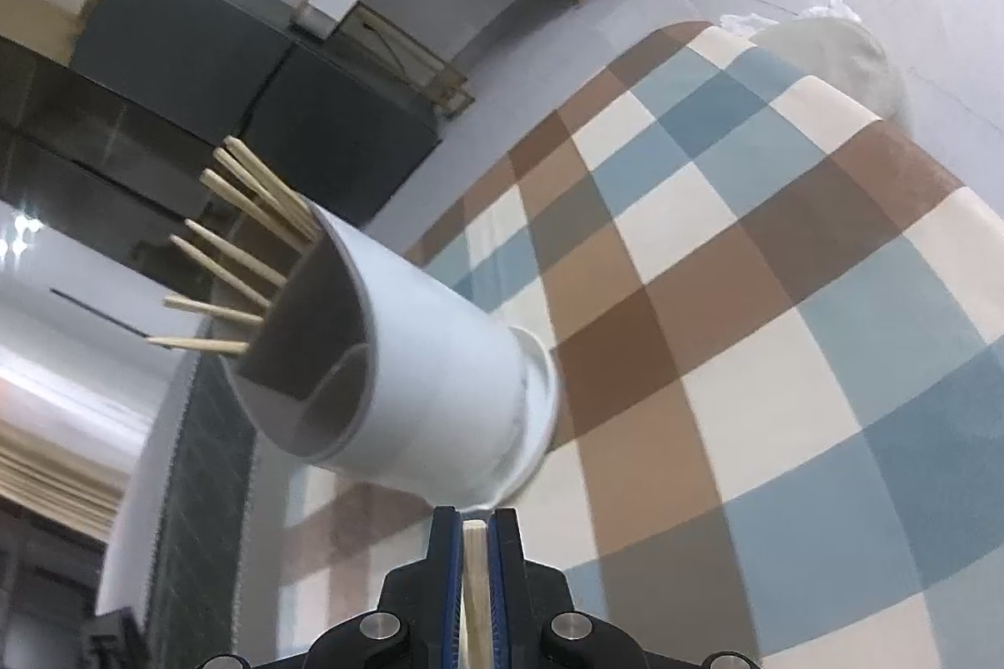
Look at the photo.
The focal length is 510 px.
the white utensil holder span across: 101 mm
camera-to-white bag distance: 360 mm
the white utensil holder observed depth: 217 mm
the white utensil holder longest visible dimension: 156 mm
